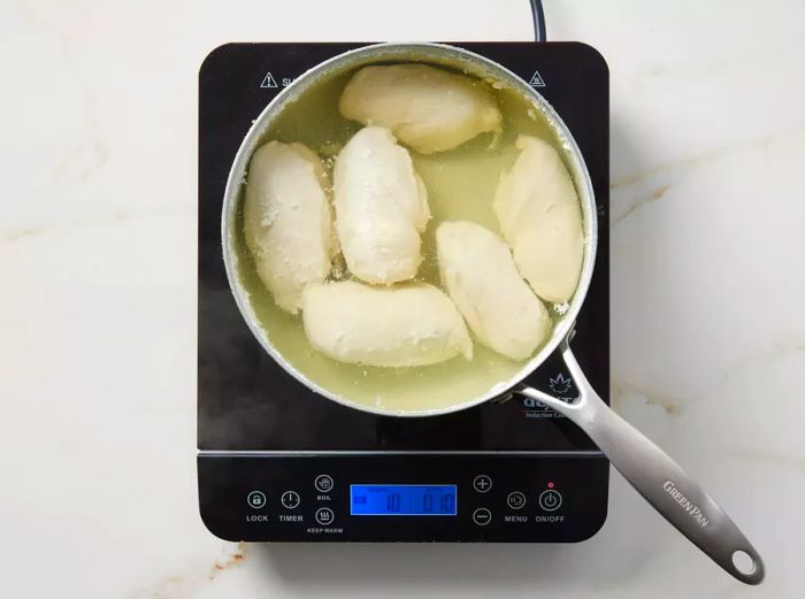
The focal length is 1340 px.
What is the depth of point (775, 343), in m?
0.99
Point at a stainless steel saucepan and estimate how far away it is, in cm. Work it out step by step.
Position in the image: (585, 407)
Endpoints: (300, 76), (756, 582)
Span in the image = √((756 − 300)² + (582 − 76)²) = 681 px
Actual span ≈ 41.9 cm
Distance from the camera = focal length × actual span / span in the image = 1340 × 41.9 / 681 = 82.4 cm
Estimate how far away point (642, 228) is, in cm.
98.5
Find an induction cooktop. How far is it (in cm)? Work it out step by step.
Position in the image: (367, 453)
Endpoints: (353, 46), (408, 539)
Span in the image = √((408 − 353)² + (539 − 46)²) = 496 px
Actual span ≈ 34.8 cm
Distance from the camera = focal length × actual span / span in the image = 1340 × 34.8 / 496 = 94.0 cm
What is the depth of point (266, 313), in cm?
86.2
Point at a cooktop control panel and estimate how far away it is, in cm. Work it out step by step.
Position in the image: (403, 499)
Endpoints: (202, 496), (603, 502)
Span in the image = √((603 − 202)² + (502 − 496)²) = 401 px
Actual span ≈ 28.0 cm
Distance from the camera = focal length × actual span / span in the image = 1340 × 28.0 / 401 = 93.6 cm
